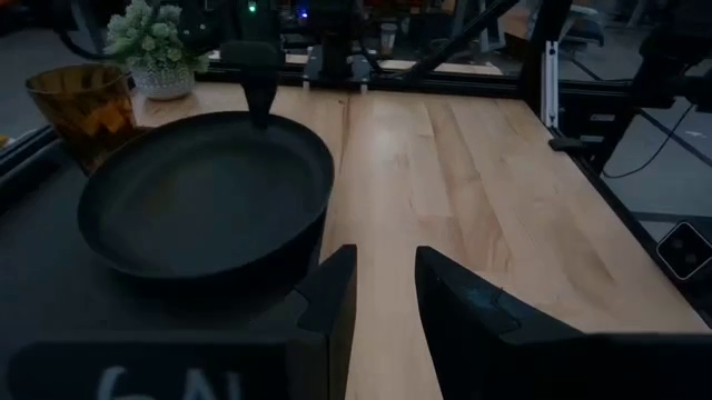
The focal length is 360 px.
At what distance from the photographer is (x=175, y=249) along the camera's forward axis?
348mm

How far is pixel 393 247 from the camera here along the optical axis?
0.37 meters

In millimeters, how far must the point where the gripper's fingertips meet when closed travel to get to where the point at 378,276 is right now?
237

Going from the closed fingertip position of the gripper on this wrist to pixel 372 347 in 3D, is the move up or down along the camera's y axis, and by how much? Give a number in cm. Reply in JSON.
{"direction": "down", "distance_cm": 9.5}

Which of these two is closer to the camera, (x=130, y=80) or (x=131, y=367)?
(x=131, y=367)

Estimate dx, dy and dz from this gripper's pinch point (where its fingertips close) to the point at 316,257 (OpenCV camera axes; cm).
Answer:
(-5.0, 3.2, 23.5)

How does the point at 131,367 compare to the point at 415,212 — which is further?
the point at 415,212

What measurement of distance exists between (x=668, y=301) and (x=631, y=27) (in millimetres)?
5238

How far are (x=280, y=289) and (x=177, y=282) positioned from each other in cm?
8.4

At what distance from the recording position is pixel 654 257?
0.38m

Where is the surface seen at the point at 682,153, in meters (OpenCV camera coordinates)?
(2.131, -0.330, 2.345)

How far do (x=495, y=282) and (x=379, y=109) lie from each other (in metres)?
0.38

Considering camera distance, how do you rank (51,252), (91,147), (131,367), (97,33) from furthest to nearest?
(97,33) > (91,147) > (51,252) > (131,367)

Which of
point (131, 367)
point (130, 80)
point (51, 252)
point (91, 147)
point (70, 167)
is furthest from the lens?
point (130, 80)

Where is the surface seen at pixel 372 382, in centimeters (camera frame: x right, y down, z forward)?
(1.0, 13.2, 26.4)

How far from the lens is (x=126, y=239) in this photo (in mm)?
345

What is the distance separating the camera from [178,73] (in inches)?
22.60

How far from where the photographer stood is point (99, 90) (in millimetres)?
367

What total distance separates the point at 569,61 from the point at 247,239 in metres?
3.76

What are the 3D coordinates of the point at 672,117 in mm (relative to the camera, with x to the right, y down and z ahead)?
(2394, -663, 2718)

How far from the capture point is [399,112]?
61.9 cm

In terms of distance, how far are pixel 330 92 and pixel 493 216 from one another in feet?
1.30

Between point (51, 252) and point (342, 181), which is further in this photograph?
point (342, 181)

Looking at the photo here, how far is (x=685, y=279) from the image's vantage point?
1.117 ft

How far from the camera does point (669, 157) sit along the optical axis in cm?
229.4

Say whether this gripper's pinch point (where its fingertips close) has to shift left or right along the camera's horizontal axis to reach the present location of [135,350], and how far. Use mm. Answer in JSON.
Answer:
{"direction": "left", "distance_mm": 31}

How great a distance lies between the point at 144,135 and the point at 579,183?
549 millimetres
